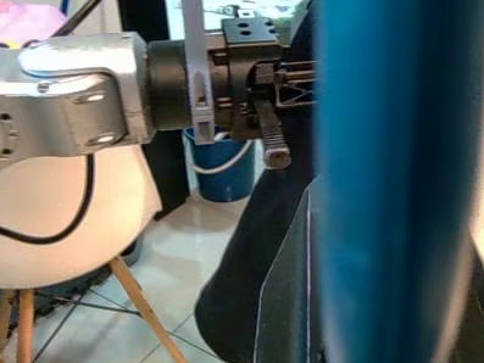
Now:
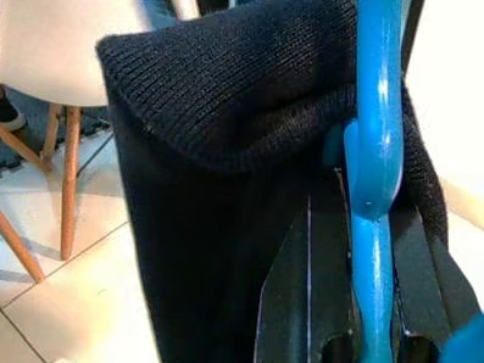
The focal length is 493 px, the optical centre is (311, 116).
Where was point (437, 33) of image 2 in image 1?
hidden
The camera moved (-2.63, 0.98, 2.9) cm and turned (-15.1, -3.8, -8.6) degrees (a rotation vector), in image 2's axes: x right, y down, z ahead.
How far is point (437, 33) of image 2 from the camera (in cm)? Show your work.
In image 1: hidden, so can't triangulate
Depth ~ 92.9 cm
